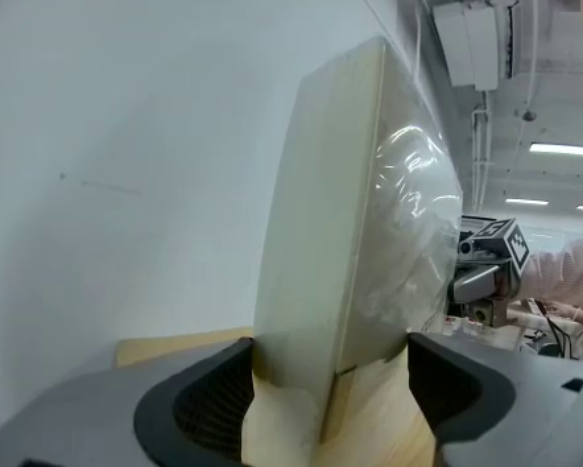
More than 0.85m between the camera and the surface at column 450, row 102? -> Yes.
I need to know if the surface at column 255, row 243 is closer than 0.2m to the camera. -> No.
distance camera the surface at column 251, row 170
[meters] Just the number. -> 0.416
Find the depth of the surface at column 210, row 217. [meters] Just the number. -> 0.372
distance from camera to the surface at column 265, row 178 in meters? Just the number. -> 0.442
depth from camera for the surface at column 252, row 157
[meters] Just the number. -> 0.413
